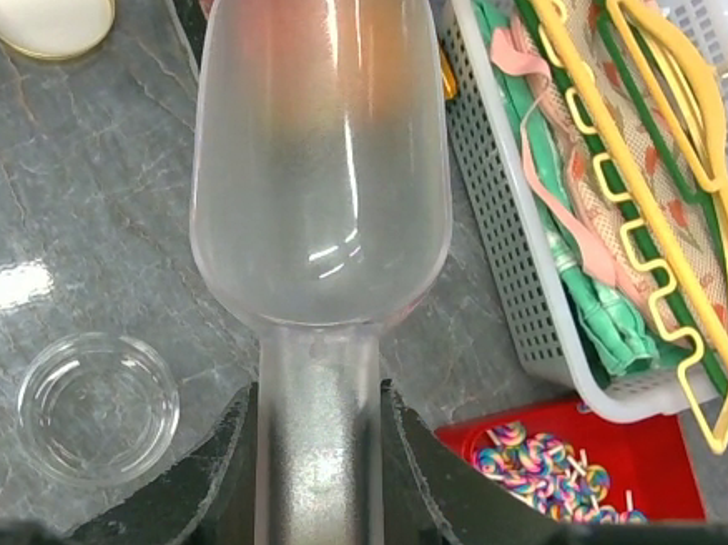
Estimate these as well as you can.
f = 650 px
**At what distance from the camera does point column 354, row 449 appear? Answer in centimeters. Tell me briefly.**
The distance between the lens and point column 354, row 449 is 13.0 centimeters.

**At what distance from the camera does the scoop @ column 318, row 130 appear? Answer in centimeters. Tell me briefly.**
The distance between the lens and the scoop @ column 318, row 130 is 14.6 centimeters.

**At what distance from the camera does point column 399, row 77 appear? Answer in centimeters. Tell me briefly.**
The distance between the lens and point column 399, row 77 is 15.8 centimeters.

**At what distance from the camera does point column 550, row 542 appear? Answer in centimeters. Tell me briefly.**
The distance between the lens and point column 550, row 542 is 3.9 centimeters.

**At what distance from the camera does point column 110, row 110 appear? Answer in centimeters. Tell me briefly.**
The distance between the lens and point column 110, row 110 is 43.4 centimeters.

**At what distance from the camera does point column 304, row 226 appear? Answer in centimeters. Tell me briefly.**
The distance between the lens and point column 304, row 226 is 14.0 centimeters.

